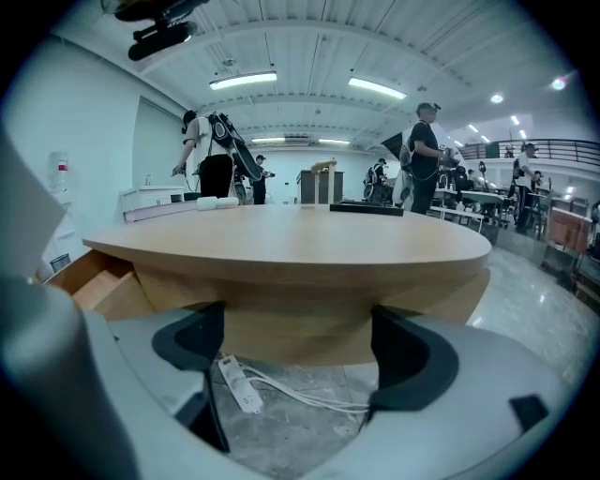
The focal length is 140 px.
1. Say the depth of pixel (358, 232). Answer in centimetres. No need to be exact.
12 centimetres.
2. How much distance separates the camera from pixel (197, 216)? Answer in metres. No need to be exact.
0.28 metres.
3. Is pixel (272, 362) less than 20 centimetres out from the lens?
Yes.
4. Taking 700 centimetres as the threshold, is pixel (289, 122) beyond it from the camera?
No.
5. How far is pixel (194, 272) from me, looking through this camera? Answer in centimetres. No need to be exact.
8 centimetres.
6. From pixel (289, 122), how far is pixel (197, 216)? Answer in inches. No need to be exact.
196 inches.
